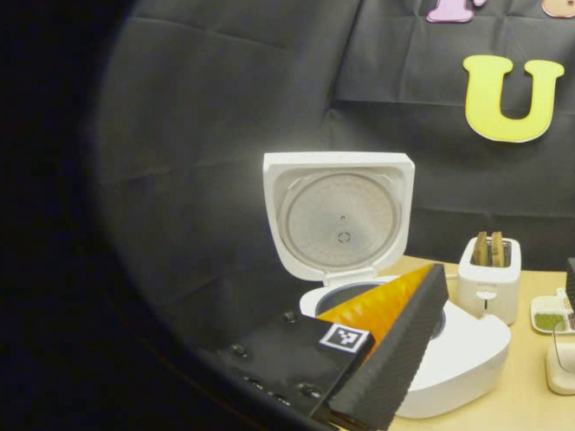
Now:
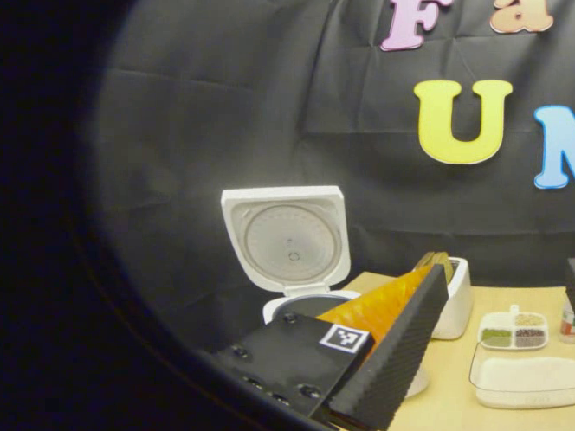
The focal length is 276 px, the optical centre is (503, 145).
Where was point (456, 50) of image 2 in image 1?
[507, 28]
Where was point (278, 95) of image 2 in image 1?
[311, 59]
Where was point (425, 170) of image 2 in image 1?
[468, 146]
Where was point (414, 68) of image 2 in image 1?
[462, 42]
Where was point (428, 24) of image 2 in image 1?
[478, 0]
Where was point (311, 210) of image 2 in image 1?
[374, 180]
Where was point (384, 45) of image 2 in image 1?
[431, 16]
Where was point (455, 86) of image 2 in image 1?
[507, 63]
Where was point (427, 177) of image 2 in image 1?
[469, 154]
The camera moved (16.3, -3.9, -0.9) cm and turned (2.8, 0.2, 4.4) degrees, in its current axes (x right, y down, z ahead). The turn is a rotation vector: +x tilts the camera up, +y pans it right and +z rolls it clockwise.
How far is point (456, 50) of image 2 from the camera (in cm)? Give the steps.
In image 1: (507, 28)
Lens distortion: too large to triangulate
Depth by eye ≈ 100.7 cm
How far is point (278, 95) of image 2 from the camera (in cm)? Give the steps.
In image 1: (311, 59)
Lens distortion: too large to triangulate
Depth by eye ≈ 81.6 cm
